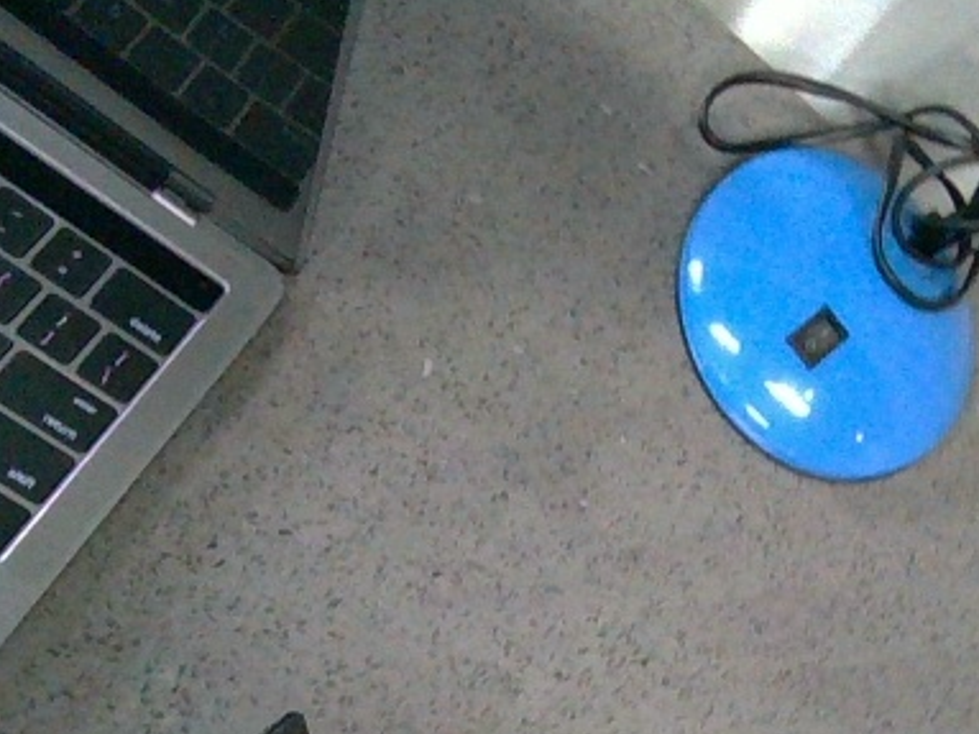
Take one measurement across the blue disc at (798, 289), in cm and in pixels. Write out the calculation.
Actual span: about 13.5 cm
Opposite edges: (723, 179), (914, 460)
Apparent span = sqrt((914 - 723)^2 + (460 - 179)^2) = 340 px
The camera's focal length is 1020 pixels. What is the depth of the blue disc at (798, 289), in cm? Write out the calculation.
Distance = focal length * actual span / apparent span = 1020 * 13.5 / 340 = 40.5 cm
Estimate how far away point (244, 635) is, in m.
0.306
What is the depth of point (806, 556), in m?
0.395
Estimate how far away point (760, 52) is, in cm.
42.8
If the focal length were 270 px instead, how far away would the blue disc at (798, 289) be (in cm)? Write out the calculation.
Distance = focal length * actual span / apparent span = 270 * 13.5 / 340 = 10.7 cm
